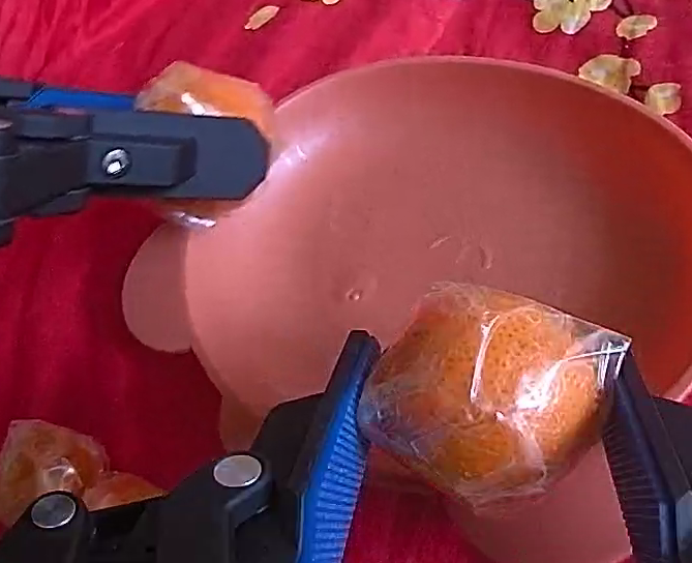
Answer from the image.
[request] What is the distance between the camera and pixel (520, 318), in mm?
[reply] 102 mm
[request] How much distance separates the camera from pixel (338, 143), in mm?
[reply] 210 mm
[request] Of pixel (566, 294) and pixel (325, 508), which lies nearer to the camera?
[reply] pixel (325, 508)
